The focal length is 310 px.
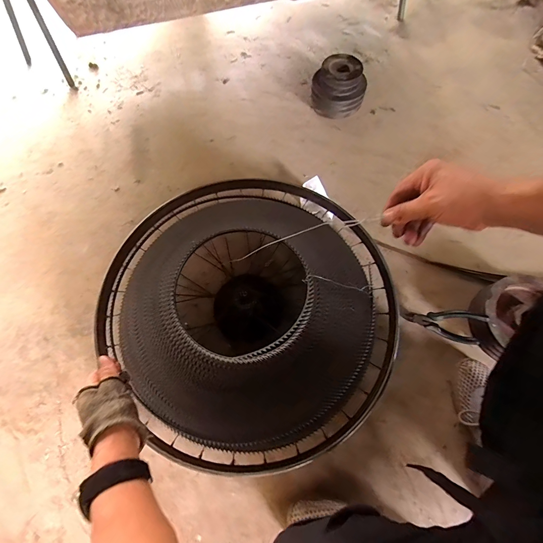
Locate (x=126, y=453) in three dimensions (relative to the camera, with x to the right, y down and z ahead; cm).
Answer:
(-16.6, 20.7, 35.0)

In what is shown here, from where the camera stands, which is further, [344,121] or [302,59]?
[302,59]

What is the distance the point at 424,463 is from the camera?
1.965 ft

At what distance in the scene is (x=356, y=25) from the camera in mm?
1062

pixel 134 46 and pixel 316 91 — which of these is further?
pixel 134 46

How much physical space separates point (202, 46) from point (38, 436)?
46.42 inches

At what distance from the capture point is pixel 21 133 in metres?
0.917

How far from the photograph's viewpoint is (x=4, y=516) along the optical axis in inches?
22.60

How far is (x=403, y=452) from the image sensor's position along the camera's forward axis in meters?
0.607

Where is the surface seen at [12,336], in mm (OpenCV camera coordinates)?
(-588, 147, 698)

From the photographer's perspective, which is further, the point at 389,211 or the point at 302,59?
the point at 302,59

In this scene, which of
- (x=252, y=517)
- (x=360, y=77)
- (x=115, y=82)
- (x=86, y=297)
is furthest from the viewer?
(x=115, y=82)

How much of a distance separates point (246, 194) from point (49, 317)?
548 mm

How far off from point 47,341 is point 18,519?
0.328 meters

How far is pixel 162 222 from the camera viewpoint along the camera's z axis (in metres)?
0.732

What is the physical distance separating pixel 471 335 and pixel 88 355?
2.784 feet

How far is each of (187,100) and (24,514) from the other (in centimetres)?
107.0

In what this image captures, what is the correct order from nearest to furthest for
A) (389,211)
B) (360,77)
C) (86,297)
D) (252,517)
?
(389,211), (252,517), (86,297), (360,77)

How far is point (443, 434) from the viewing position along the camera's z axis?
61.5 cm

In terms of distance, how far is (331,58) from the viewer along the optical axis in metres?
0.863

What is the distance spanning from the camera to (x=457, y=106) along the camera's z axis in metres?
0.924

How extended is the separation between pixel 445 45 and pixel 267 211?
93.0cm

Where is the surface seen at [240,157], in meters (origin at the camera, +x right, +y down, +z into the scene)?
(-0.089, -0.326, 0.880)
